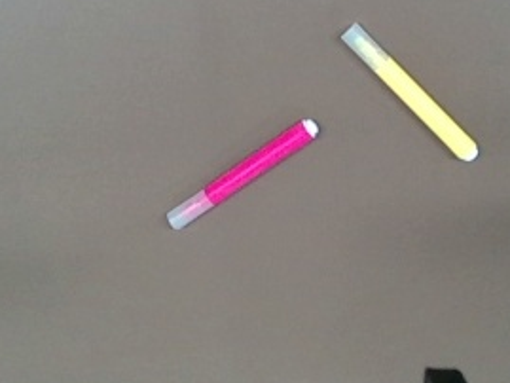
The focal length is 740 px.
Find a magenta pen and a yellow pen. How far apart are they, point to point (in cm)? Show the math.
Magenta pen: at (243, 175), depth ~ 55.6 cm
Yellow pen: at (410, 93), depth ~ 53.3 cm
Gap in the image plane ~ 13.6 cm
Depth gap = 55.6 - 53.3 = 2.3 cm
Distance = sqrt(gap in the image plane**2 + depth gap**2) = sqrt(13.6**2 + 2.3**2) = 13.8 cm
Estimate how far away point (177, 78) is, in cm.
55.0
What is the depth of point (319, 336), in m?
0.58
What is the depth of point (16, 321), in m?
0.60
